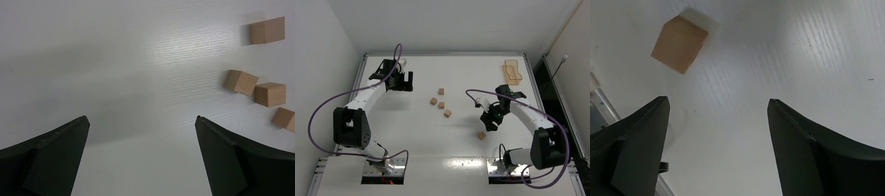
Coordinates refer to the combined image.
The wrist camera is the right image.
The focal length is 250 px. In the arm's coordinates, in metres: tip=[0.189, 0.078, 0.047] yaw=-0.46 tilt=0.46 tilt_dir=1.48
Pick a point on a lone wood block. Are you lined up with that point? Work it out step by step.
Lone wood block: at (679, 44)
Where the gripper would land: (730, 64)
Gap right in the image: about -0.033 m
Gap up in the image: about 0.025 m
Image right, in the arm's axes = (cos(yaw), sin(yaw)) = (cos(-0.46), sin(-0.46)) = (0.896, -0.444)
Image up, in the arm's axes = (-sin(yaw), cos(yaw)) = (0.444, 0.896)
Move = gap right * image right + gap up * image up = -0.033 * (0.896, -0.444) + 0.025 * (0.444, 0.896) = (-0.018, 0.037) m
Target = tip + move = (0.189, 0.078) + (-0.018, 0.037) = (0.171, 0.115) m
Distance to move = sqrt((-0.018)^2 + 0.037^2) = 0.041 m
Lined up (within 0.02 m)? 0.041 >= 0.02, so no
